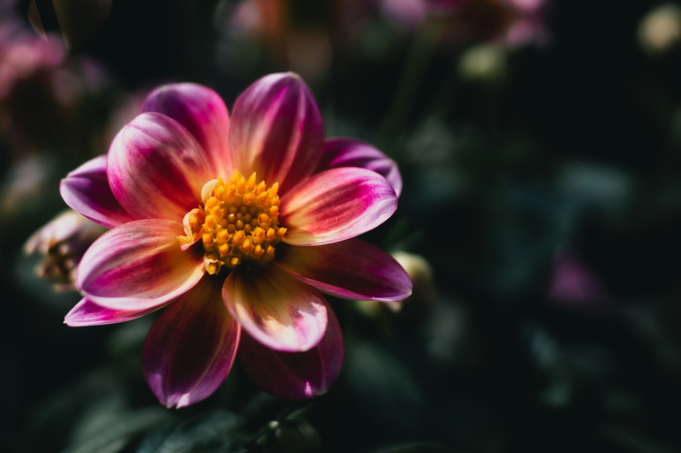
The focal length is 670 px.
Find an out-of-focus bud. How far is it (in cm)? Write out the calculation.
Pixel: (63, 247)
Edges: (45, 278), (80, 215)
Size in pixels = √((80 - 45)² + (278 - 215)²) = 72 px
True size ≈ 1.8 cm
Distance from the camera = focal length × true size / size in pixels = 670 × 1.8 / 72 = 16.8 cm
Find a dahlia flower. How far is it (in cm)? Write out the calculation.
Pixel: (233, 236)
Edges: (61, 184), (410, 290)
Size in pixels = √((410 - 61)² + (290 - 184)²) = 365 px
True size ≈ 8.0 cm
Distance from the camera = focal length × true size / size in pixels = 670 × 8.0 / 365 = 14.7 cm
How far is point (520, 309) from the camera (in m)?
0.24
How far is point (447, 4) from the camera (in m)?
0.22
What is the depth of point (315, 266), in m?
0.15
